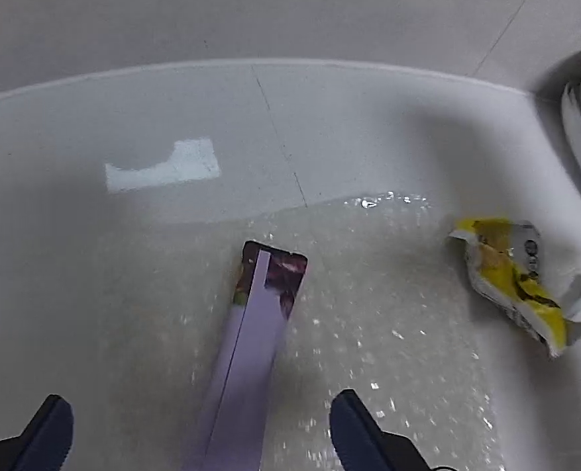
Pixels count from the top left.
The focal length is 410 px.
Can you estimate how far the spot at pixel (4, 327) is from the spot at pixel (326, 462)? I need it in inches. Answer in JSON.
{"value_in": 5.6}
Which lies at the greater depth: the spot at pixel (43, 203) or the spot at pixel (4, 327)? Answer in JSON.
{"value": "spot at pixel (43, 203)"}
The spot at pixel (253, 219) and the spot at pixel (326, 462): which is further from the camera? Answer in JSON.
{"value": "spot at pixel (253, 219)"}
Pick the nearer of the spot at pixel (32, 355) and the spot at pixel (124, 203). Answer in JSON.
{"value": "spot at pixel (32, 355)"}
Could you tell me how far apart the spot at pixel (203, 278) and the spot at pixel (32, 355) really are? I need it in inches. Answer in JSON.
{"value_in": 3.1}
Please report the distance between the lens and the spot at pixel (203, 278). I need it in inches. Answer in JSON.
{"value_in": 6.5}
